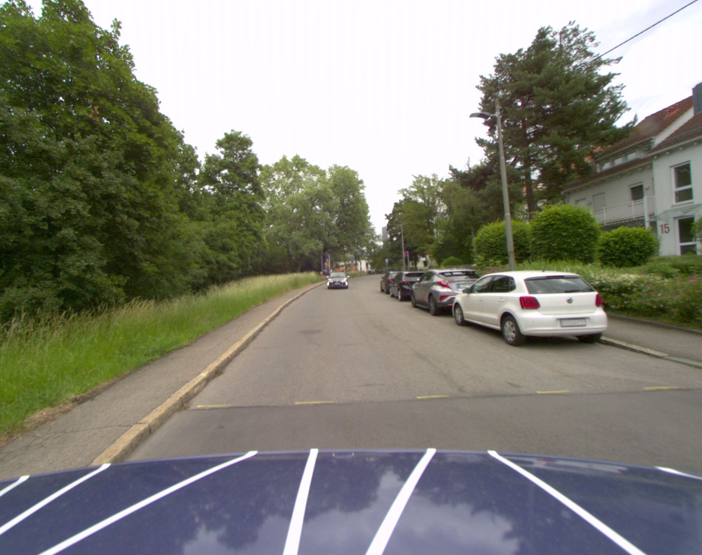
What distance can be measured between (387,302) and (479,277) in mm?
2429

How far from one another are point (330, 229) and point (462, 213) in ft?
69.4

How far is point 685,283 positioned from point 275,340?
8769mm

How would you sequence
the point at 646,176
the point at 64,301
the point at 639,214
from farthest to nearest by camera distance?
the point at 646,176
the point at 639,214
the point at 64,301

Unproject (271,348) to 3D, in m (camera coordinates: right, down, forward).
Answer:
(-1.89, 1.64, 7.92)

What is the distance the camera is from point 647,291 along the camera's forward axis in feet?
25.7

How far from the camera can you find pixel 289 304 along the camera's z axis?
55.4 feet

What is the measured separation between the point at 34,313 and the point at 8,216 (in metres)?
2.17

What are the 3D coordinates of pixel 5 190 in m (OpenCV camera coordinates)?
(-6.76, -1.71, 6.06)

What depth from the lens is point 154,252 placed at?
40.1 feet

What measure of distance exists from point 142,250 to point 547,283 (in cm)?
1100

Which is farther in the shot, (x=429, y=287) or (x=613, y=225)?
(x=613, y=225)

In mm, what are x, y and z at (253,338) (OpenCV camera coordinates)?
(-2510, 1544, 8512)

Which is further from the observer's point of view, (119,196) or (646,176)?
(646,176)

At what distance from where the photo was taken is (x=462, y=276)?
9415mm

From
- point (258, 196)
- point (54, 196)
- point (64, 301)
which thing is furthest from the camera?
point (258, 196)

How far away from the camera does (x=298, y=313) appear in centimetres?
1400

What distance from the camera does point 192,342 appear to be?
8650 mm

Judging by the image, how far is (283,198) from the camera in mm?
54435

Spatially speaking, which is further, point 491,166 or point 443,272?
point 491,166

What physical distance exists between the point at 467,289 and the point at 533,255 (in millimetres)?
2610

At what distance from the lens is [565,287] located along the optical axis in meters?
6.55

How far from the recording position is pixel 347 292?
13.8 meters
